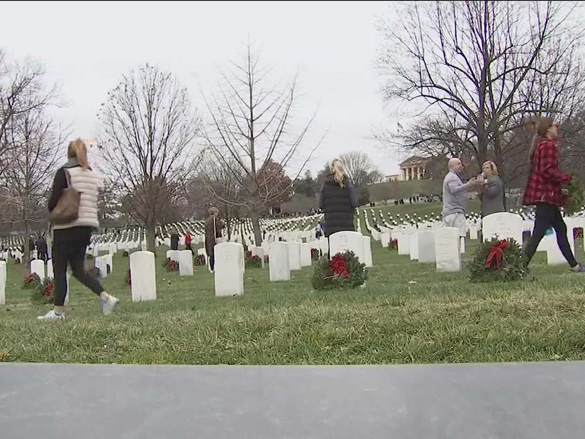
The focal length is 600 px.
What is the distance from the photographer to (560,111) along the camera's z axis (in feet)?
77.9

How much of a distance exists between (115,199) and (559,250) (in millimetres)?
25615

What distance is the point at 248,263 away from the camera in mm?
18068

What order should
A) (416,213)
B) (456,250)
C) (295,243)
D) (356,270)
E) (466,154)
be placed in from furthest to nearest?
(416,213), (466,154), (295,243), (456,250), (356,270)

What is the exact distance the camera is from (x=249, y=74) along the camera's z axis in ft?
72.4

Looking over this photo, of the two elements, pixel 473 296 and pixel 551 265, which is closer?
pixel 473 296

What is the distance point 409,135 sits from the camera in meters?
27.0

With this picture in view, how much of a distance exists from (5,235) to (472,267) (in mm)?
58254

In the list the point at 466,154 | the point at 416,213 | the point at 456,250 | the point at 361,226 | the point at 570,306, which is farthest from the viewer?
the point at 416,213

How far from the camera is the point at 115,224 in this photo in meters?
51.5

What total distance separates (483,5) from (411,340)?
23172 millimetres

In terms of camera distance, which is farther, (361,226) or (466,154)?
(361,226)

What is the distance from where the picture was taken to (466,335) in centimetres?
449

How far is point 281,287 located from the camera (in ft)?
31.1

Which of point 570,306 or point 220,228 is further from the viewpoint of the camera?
point 220,228

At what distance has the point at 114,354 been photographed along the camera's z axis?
4.96 metres

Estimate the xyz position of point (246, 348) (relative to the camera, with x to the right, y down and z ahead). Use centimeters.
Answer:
(-36, 102, 476)

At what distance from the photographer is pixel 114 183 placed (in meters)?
27.8

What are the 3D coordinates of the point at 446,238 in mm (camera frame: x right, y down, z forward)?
(2338, 287, 9075)

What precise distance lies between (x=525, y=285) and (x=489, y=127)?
18.8 metres

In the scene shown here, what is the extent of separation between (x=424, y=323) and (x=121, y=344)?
8.34 ft

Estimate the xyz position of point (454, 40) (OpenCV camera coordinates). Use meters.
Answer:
(6.89, -7.61, 25.45)

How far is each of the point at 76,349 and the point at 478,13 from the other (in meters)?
23.6
